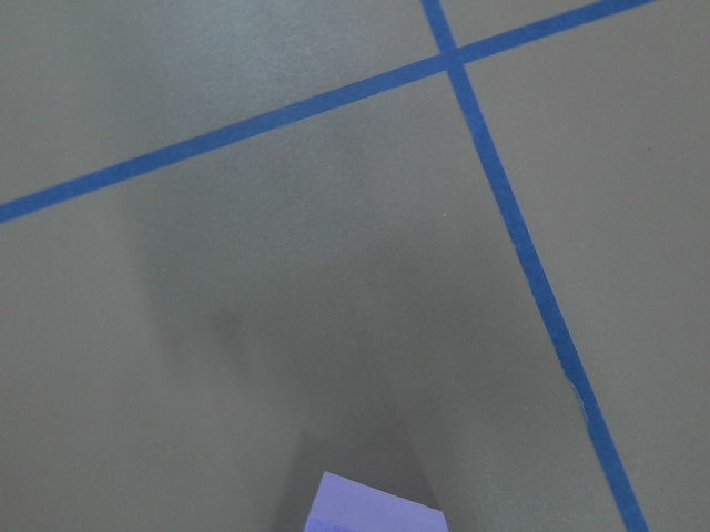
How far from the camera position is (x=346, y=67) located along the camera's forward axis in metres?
0.284

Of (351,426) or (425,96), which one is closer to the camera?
(351,426)

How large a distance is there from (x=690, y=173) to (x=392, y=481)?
0.225 meters

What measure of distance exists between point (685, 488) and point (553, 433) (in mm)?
69

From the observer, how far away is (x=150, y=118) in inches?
11.13

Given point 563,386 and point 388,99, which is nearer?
point 563,386

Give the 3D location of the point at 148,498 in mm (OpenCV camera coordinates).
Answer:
(-104, 118, 257)

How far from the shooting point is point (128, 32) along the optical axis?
289mm

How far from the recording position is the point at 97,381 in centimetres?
26.5

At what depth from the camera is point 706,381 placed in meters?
0.258

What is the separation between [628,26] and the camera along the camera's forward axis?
0.931ft

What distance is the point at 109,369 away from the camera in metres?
0.266

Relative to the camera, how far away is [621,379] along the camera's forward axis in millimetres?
259

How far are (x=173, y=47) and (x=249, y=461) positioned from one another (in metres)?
0.229

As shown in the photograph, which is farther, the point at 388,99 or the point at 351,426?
the point at 388,99

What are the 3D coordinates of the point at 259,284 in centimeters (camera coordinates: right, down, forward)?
(-5.1, 1.1, 27.0)

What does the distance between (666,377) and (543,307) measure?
7.0cm

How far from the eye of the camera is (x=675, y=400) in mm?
257

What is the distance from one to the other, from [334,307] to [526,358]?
102mm

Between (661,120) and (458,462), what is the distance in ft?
0.696

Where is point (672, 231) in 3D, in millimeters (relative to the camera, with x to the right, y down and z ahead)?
(167, -17, 269)
